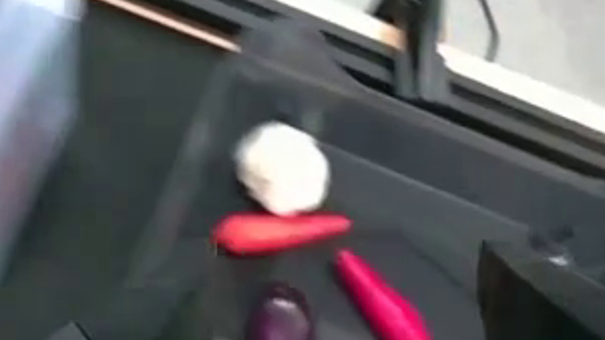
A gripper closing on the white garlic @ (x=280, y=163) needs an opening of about 3 centimetres.
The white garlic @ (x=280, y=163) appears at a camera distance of 27 centimetres.
